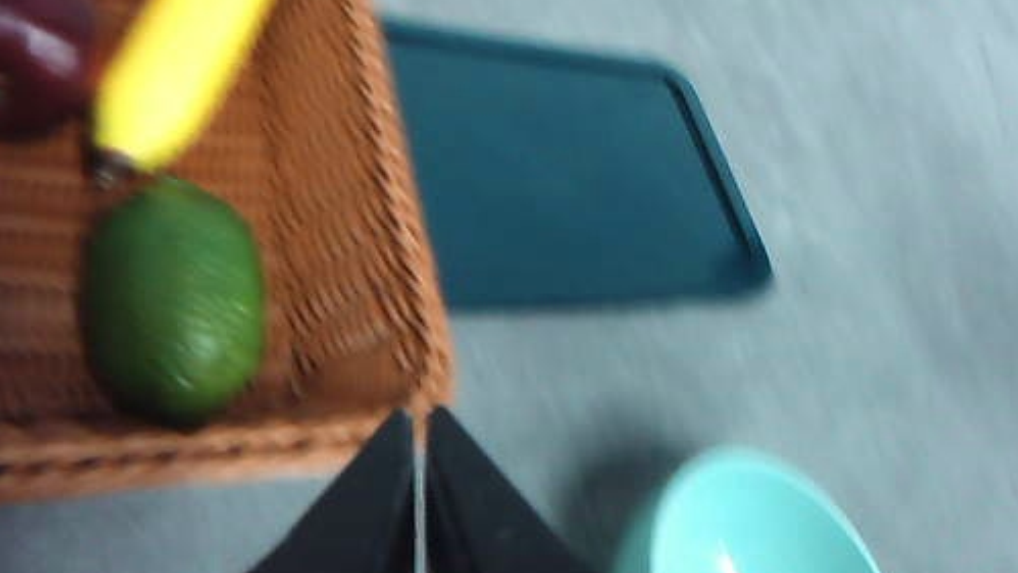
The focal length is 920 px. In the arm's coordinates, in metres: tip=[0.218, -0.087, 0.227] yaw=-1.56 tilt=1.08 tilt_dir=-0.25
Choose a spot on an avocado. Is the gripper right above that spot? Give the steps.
Avocado: at (174, 300)
Going straight down, the gripper lands: below the picture
Error right in the picture ≈ -0.016 m
Error up in the picture ≈ 0.099 m
Picture right, in the arm's axes = (cos(yaw), sin(yaw)) = (cos(-1.56), sin(-1.56)) = (0.011, -1.000)
Picture up, in the arm's axes = (-sin(yaw), cos(yaw)) = (1.000, 0.011)
Move = error right * picture right + error up * picture up = -0.016 * (0.011, -1.000) + 0.099 * (1.000, 0.011) = (0.099, 0.017) m
New position = tip + move = (0.218, -0.087) + (0.099, 0.017) = (0.317, -0.070) m
Length of the move = sqrt(0.099^2 + 0.017^2) = 0.100 m
Lined up (within 0.02 m)? 0.100 >= 0.02, so no
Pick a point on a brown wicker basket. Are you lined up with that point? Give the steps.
Brown wicker basket: at (368, 213)
Going straight down, the gripper lands: below the picture
Error right in the picture ≈ 0.049 m
Error up in the picture ≈ 0.159 m
Picture right, in the arm's axes = (cos(yaw), sin(yaw)) = (cos(-1.56), sin(-1.56)) = (0.011, -1.000)
Picture up, in the arm's axes = (-sin(yaw), cos(yaw)) = (1.000, 0.011)
Move = error right * picture right + error up * picture up = 0.049 * (0.011, -1.000) + 0.159 * (1.000, 0.011) = (0.160, -0.047) m
New position = tip + move = (0.218, -0.087) + (0.160, -0.047) = (0.378, -0.134) m
Length of the move = sqrt(0.160^2 + (-0.047)^2) = 0.167 m
Lined up (within 0.02 m)? 0.167 >= 0.02, so no
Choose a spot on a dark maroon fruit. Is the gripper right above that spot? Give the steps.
Dark maroon fruit: at (3, 39)
Going straight down, the gripper lands: below the picture
Error right in the picture ≈ -0.084 m
Error up in the picture ≈ 0.172 m
Picture right, in the arm's axes = (cos(yaw), sin(yaw)) = (cos(-1.56), sin(-1.56)) = (0.011, -1.000)
Picture up, in the arm's axes = (-sin(yaw), cos(yaw)) = (1.000, 0.011)
Move = error right * picture right + error up * picture up = -0.084 * (0.011, -1.000) + 0.172 * (1.000, 0.011) = (0.171, 0.086) m
New position = tip + move = (0.218, -0.087) + (0.171, 0.086) = (0.389, -0.001) m
Length of the move = sqrt(0.171^2 + 0.086^2) = 0.191 m
Lined up (within 0.02 m)? 0.191 >= 0.02, so no
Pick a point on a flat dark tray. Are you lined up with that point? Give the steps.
Flat dark tray: at (570, 174)
Going straight down, the gripper lands: below the picture
Error right in the picture ≈ 0.180 m
Error up in the picture ≈ 0.263 m
Picture right, in the arm's axes = (cos(yaw), sin(yaw)) = (cos(-1.56), sin(-1.56)) = (0.011, -1.000)
Picture up, in the arm's axes = (-sin(yaw), cos(yaw)) = (1.000, 0.011)
Move = error right * picture right + error up * picture up = 0.180 * (0.011, -1.000) + 0.263 * (1.000, 0.011) = (0.265, -0.177) m
New position = tip + move = (0.218, -0.087) + (0.265, -0.177) = (0.483, -0.264) m
Length of the move = sqrt(0.265^2 + (-0.177)^2) = 0.319 m
Lined up (within 0.02 m)? 0.319 >= 0.02, so no
